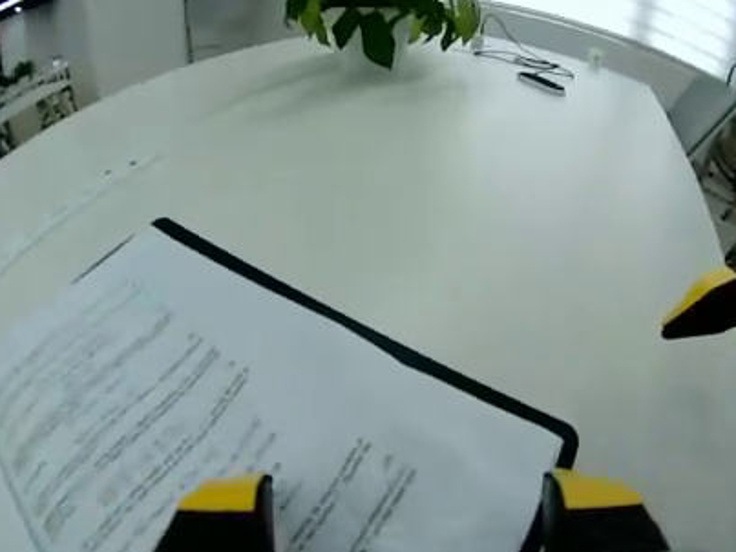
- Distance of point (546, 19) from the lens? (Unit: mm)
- 1586 mm
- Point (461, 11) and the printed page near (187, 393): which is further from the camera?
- point (461, 11)
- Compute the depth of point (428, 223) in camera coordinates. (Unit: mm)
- 270 mm
